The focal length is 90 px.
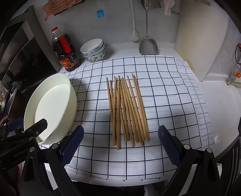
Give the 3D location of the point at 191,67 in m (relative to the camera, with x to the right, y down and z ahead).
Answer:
(0.338, -0.172, 0.328)

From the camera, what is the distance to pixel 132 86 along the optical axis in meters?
0.322

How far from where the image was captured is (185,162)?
45 mm

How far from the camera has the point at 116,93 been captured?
312mm

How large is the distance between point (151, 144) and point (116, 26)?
508 mm

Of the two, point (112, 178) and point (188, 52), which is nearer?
point (112, 178)

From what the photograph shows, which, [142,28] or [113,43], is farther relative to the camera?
[113,43]

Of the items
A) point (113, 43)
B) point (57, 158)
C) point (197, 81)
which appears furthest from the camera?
point (113, 43)

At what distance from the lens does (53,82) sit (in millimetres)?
334

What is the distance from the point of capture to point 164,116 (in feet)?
0.835

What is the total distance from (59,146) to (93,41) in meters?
0.465

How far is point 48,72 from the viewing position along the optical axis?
16.82 inches

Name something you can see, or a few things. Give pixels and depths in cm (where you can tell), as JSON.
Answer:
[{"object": "cutting board", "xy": [202, 44]}, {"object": "white checked cloth", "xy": [166, 98], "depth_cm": 28.3}]

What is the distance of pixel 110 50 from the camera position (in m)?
0.451

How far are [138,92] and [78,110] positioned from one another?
0.697 feet

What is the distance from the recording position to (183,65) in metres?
0.333

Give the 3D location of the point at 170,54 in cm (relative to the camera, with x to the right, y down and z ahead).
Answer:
(27.1, -26.5, 40.7)

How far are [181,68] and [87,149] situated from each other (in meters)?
0.480
